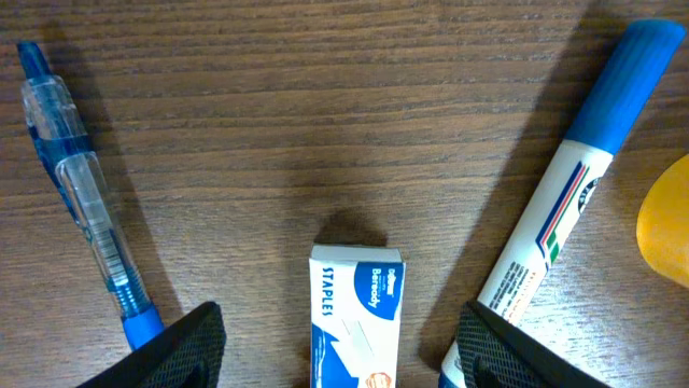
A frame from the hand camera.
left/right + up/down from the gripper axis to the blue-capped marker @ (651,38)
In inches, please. 3.5 to the right; 2.7 up
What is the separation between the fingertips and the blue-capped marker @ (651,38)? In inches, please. 4.7
